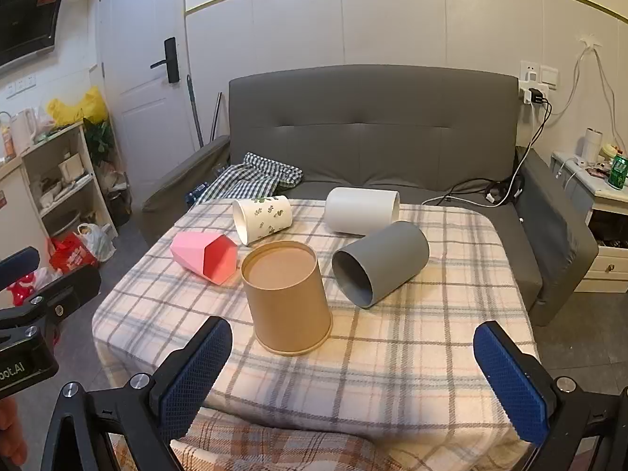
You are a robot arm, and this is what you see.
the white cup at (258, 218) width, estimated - 2 inches
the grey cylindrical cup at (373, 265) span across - 3 inches
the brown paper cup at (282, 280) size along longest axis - 5 inches
